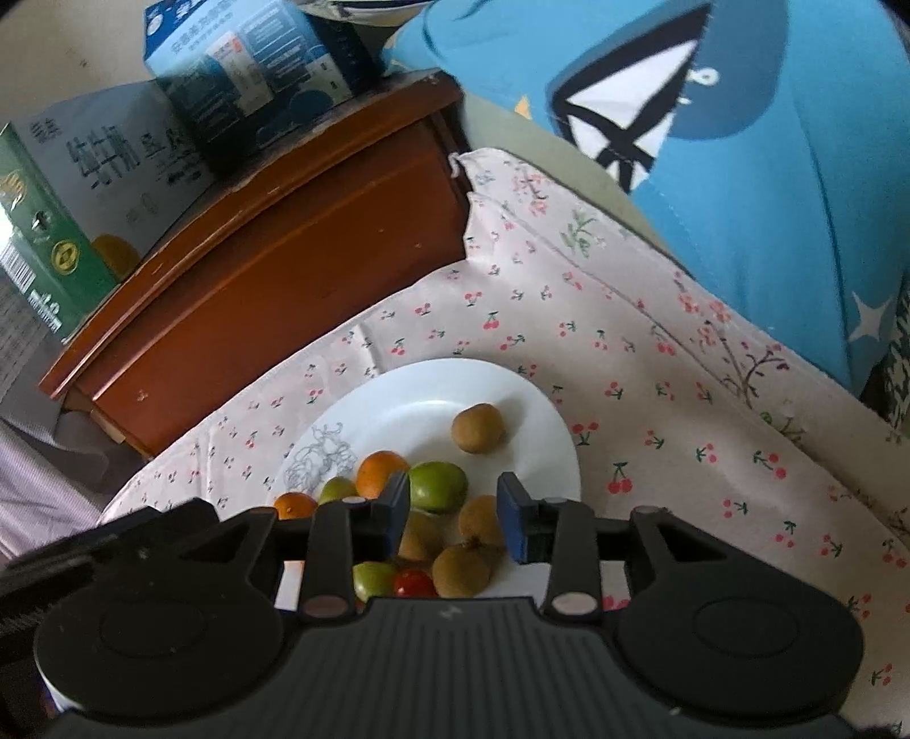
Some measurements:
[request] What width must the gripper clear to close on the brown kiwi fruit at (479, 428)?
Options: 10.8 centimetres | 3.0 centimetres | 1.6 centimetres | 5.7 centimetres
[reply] 3.0 centimetres
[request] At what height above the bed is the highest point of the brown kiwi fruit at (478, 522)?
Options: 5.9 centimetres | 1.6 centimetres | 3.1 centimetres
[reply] 3.1 centimetres
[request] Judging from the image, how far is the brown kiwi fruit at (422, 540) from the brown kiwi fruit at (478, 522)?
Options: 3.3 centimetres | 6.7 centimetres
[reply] 3.3 centimetres
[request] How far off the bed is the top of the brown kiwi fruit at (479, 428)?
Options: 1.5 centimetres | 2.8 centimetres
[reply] 2.8 centimetres
